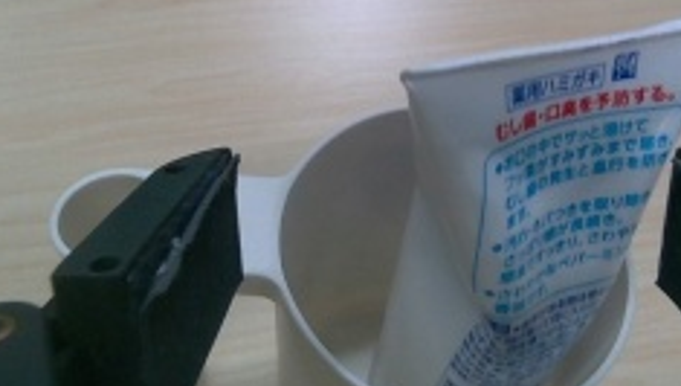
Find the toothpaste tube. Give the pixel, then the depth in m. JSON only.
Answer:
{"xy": [531, 222], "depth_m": 0.099}

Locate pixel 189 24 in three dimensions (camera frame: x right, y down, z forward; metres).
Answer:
(-0.072, -0.081, 0.303)

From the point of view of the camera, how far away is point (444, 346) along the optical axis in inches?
4.92

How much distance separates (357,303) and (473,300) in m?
0.10

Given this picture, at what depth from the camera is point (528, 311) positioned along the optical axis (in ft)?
0.35

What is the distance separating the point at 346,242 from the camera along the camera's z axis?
0.582 feet

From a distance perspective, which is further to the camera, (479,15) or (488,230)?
(479,15)

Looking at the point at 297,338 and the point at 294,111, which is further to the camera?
the point at 294,111

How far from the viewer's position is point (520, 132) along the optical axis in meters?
0.09

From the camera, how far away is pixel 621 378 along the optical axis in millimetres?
217

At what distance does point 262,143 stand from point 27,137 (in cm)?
9.0

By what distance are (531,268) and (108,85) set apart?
0.735 feet

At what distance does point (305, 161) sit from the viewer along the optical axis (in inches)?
5.29

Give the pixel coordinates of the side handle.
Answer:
(102, 216)

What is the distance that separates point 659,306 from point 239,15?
0.23 meters

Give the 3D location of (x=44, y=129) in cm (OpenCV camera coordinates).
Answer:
(-11.7, -2.6, 25.8)

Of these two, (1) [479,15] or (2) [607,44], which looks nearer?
(2) [607,44]

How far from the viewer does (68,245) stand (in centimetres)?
11.9

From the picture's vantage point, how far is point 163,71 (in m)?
0.28
